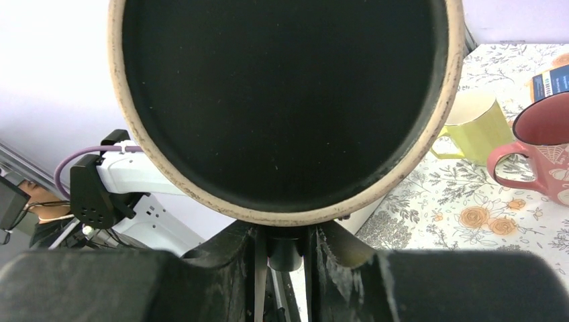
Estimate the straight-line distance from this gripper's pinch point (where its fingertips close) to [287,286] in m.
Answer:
0.513

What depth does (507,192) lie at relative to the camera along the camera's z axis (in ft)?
1.388

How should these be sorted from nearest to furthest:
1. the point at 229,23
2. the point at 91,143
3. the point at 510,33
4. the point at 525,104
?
1. the point at 229,23
2. the point at 525,104
3. the point at 510,33
4. the point at 91,143

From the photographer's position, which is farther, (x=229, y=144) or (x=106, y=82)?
(x=106, y=82)

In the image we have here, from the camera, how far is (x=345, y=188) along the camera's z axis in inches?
3.60

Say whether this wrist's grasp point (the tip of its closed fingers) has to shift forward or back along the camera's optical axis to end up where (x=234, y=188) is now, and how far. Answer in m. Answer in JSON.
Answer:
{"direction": "back", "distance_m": 0.058}

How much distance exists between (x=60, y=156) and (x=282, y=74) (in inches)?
33.21

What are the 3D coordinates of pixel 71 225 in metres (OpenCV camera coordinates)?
(-0.528, 0.149, 0.703)

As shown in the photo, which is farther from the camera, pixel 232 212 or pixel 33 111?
pixel 33 111

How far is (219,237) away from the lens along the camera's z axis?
0.089 m

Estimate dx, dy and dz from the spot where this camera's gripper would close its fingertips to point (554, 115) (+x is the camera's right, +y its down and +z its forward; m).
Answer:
(0.323, -0.077, 0.196)

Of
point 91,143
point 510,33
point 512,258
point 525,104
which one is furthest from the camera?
point 91,143

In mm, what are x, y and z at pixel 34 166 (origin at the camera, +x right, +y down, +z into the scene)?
(-623, 6, 707)

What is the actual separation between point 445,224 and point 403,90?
0.446 meters

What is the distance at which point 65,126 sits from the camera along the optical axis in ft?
2.260

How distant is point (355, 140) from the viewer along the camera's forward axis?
8.7 cm

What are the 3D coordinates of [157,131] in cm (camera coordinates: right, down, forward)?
(-3.9, -1.0, 8.6)

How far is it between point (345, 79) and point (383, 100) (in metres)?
0.013

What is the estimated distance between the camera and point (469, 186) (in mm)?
474

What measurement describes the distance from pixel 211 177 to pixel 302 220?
0.032m

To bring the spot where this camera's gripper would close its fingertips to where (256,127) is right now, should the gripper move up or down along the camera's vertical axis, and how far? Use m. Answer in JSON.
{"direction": "up", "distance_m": 0.029}

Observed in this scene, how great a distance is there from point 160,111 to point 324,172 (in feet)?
0.172

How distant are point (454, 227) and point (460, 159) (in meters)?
0.145

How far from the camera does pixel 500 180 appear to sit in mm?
363

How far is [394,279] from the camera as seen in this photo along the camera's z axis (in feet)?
0.103

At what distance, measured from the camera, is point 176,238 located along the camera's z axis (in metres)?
0.489

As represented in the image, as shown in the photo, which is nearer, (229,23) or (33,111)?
(229,23)
